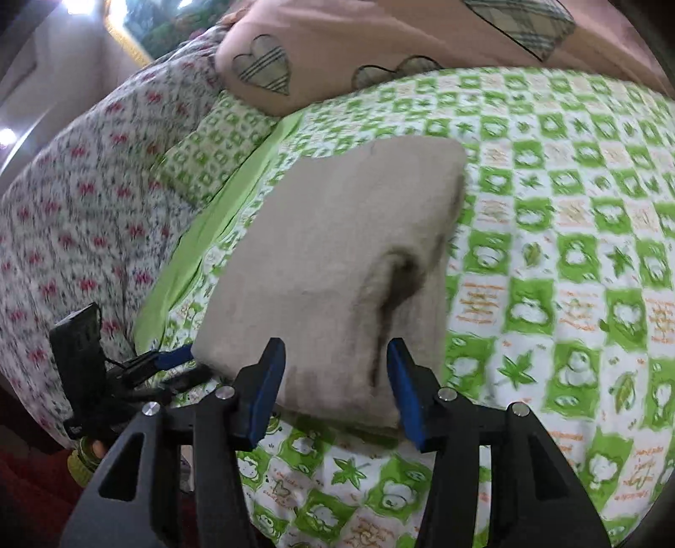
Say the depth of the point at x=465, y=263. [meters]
About 0.188 meters from the camera.
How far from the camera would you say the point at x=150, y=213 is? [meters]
Maybe 0.530 meters.
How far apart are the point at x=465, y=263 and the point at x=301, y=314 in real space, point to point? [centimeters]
They're about 13.1 centimeters apart.
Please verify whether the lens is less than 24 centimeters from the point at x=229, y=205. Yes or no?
No
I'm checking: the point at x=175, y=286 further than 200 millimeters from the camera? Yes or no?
Yes
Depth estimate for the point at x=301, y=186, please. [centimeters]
Maybe 28.4 centimeters.
